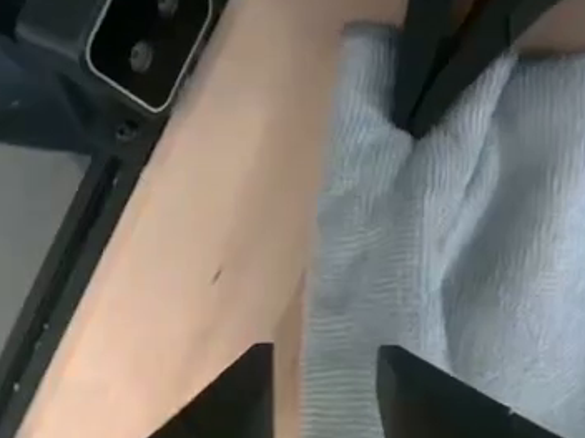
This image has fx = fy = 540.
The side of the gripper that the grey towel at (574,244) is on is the right.
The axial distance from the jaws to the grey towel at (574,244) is 0.06 metres.
